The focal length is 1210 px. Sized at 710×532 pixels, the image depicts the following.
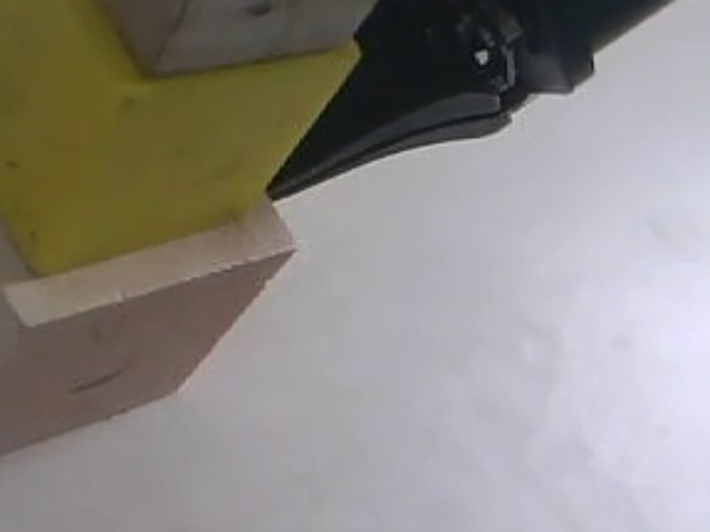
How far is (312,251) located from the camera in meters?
0.421

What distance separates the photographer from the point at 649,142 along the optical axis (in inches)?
21.85

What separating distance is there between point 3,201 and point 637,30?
1.345 ft

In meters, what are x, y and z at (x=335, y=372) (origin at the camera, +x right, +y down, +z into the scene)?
(-0.006, 0.034, 0.395)

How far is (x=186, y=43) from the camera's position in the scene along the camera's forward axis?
21.6 centimetres

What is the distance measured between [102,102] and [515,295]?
263 millimetres

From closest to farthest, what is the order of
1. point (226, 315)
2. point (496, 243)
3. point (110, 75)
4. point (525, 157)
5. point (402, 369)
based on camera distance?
point (110, 75) < point (226, 315) < point (402, 369) < point (496, 243) < point (525, 157)

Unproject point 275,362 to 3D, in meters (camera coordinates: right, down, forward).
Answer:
(-0.025, 0.031, 0.385)

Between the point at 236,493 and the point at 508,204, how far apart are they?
18.7 cm

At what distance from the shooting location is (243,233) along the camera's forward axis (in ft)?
0.948

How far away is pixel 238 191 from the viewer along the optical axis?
27.3 cm

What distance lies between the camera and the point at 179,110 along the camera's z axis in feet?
0.756

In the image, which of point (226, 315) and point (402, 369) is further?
point (402, 369)

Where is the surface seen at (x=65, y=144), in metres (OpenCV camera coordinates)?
(-0.057, -0.024, 0.235)

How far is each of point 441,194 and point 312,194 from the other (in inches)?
2.27

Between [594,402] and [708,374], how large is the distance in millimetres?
63

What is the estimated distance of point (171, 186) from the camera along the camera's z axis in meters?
0.254

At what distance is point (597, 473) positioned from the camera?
0.429 meters

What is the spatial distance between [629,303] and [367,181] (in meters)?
0.115

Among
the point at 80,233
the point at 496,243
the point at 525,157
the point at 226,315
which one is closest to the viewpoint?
the point at 80,233

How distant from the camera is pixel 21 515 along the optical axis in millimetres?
313

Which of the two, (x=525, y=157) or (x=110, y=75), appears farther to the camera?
(x=525, y=157)

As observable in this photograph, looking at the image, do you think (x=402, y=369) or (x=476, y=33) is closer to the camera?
(x=476, y=33)
